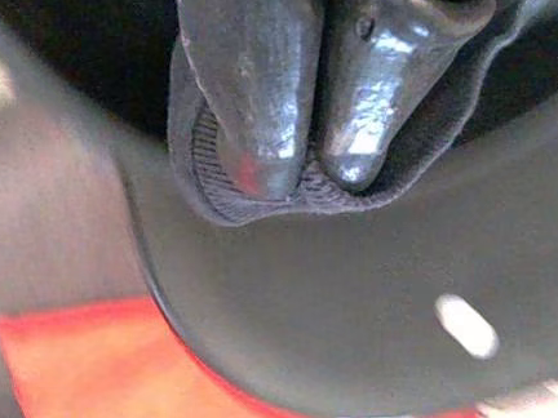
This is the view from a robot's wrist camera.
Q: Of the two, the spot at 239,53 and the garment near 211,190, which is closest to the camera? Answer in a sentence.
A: Between the spot at 239,53 and the garment near 211,190, the one that comes first in depth is the spot at 239,53.
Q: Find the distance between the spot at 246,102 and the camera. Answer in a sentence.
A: The camera is separated from the spot at 246,102 by 6.5 centimetres.
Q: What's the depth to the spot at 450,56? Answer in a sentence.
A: By my estimate, the spot at 450,56 is 6.3 centimetres from the camera.
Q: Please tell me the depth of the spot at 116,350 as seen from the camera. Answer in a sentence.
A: The picture puts the spot at 116,350 at a depth of 51.7 centimetres.
